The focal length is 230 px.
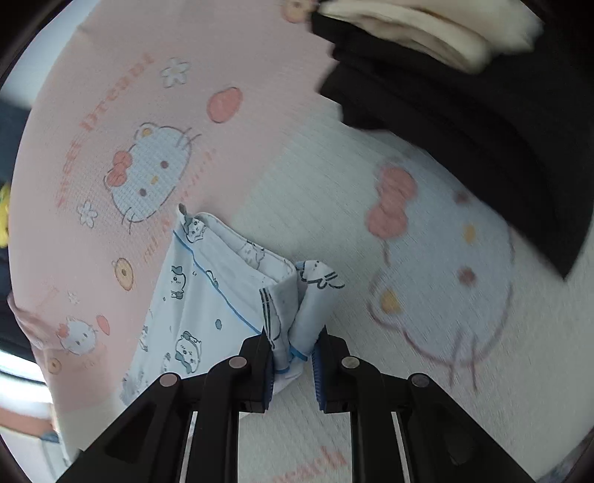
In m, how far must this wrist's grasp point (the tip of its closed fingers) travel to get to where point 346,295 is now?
0.039

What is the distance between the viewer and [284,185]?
0.679ft

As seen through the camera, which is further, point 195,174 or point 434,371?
point 195,174

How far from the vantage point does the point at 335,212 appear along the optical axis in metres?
0.170

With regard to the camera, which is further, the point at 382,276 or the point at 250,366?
the point at 382,276

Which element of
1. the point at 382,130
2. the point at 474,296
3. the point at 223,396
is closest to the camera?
the point at 223,396

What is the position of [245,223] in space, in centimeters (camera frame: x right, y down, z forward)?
(-5.0, -3.3, 21.9)

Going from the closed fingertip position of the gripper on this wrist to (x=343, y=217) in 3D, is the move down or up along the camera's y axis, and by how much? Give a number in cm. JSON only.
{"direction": "up", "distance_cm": 6.6}

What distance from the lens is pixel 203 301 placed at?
0.734 ft

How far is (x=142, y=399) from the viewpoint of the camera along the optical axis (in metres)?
0.053

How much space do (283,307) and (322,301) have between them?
0.058 feet

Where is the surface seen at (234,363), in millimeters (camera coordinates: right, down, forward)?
(-24, 40, 78)

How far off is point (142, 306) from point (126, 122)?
33.9 cm

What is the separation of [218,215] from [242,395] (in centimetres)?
21.8

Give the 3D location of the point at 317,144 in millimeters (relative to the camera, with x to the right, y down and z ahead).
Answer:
(20, -107, 198)

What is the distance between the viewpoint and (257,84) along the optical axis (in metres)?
0.304

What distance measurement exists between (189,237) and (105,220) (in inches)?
9.26

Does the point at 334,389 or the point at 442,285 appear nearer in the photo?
the point at 334,389

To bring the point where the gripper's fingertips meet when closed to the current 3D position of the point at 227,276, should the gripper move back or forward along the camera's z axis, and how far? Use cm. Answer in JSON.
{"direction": "forward", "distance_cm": 7.9}

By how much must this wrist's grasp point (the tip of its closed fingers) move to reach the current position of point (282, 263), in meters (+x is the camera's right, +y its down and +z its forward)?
(-0.012, -0.032, 0.046)

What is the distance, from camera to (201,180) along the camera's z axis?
303 mm

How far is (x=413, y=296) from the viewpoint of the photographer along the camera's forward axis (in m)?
0.124

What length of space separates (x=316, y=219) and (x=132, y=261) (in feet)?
1.135

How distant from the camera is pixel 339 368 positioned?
0.077 m

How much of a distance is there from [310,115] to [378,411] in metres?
0.257

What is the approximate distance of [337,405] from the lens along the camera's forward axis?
0.218ft

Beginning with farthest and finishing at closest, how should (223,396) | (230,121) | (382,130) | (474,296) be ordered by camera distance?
1. (230,121)
2. (382,130)
3. (474,296)
4. (223,396)
